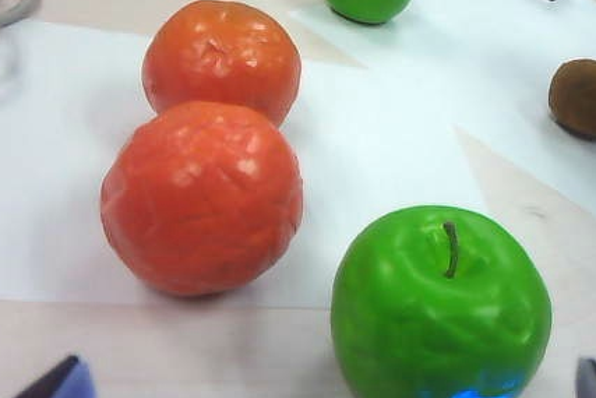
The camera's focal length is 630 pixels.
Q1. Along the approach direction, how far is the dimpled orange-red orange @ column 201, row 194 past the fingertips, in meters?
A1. about 0.118 m

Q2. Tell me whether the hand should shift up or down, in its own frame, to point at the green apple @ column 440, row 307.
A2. down

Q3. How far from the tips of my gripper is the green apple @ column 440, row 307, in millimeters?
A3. about 118 mm

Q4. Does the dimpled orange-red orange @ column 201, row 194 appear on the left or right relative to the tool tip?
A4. left

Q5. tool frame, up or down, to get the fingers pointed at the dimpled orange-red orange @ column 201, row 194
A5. down

